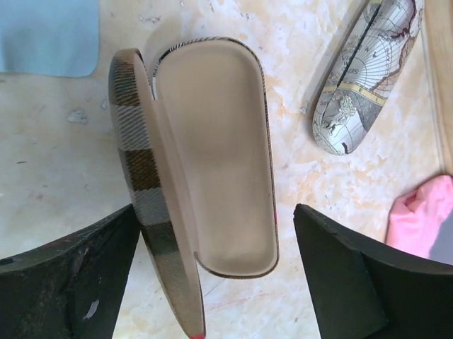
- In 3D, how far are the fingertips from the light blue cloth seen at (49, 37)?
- 11.5 centimeters.
